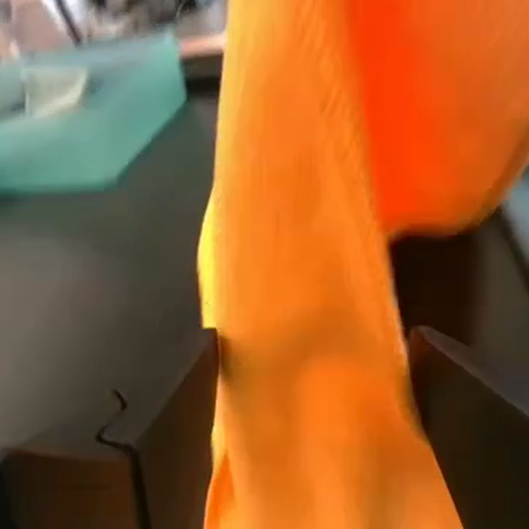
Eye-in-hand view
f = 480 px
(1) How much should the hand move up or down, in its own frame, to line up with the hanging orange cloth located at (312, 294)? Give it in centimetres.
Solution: 1.5 up
